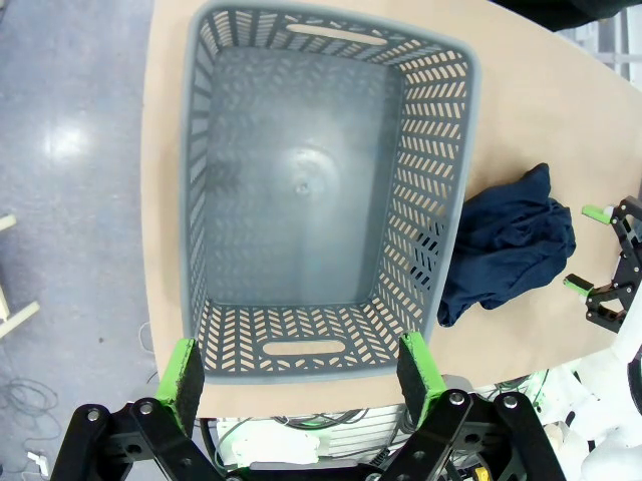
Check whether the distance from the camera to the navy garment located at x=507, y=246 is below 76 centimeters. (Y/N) Y
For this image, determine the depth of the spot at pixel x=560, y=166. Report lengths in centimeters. 45.8 centimeters
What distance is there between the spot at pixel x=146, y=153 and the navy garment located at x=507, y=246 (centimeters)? 39.8 centimeters
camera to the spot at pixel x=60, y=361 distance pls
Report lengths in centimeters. 126.5 centimeters
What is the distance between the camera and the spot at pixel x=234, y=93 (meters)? 0.327 meters
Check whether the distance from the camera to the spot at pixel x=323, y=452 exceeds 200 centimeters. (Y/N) N
